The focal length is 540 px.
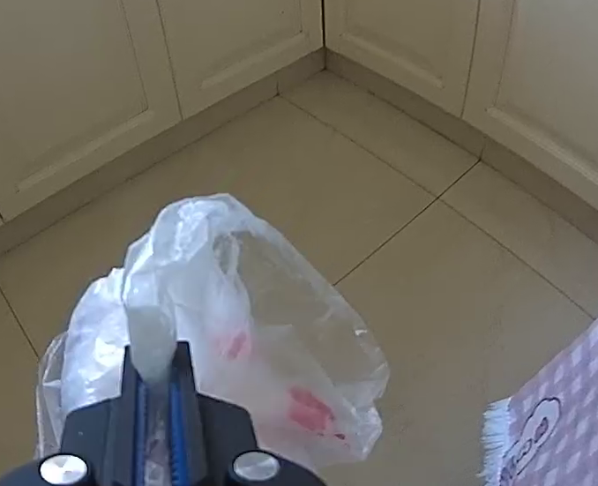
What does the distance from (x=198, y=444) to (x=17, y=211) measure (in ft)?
3.27

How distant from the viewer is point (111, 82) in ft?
3.04

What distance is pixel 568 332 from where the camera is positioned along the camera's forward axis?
880 millimetres

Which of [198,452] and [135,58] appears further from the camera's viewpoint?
[135,58]

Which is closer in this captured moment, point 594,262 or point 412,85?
point 594,262

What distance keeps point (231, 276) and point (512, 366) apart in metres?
0.83

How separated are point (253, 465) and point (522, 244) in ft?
3.37

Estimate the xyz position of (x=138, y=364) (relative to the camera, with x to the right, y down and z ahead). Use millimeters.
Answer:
(-32, 25, 106)

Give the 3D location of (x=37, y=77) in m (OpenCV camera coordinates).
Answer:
(-0.428, -0.283, 0.806)

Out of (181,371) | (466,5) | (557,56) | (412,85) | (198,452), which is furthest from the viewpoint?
(412,85)

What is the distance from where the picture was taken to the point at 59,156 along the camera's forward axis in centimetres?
93.6

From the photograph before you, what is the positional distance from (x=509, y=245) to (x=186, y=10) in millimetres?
759

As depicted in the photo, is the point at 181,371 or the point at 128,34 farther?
the point at 128,34

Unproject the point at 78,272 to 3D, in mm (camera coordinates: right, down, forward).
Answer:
(-406, 56, 952)

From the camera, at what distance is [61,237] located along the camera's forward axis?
1003 millimetres

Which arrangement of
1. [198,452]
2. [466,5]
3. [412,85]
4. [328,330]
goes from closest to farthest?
[198,452] < [328,330] < [466,5] < [412,85]

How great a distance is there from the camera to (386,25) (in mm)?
1114

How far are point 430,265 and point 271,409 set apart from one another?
34.59 inches

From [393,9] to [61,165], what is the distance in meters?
0.76

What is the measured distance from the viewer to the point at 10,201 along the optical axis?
0.91 m

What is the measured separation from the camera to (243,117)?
4.052ft

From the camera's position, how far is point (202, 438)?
0.09 meters

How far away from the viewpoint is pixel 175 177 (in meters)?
1.11
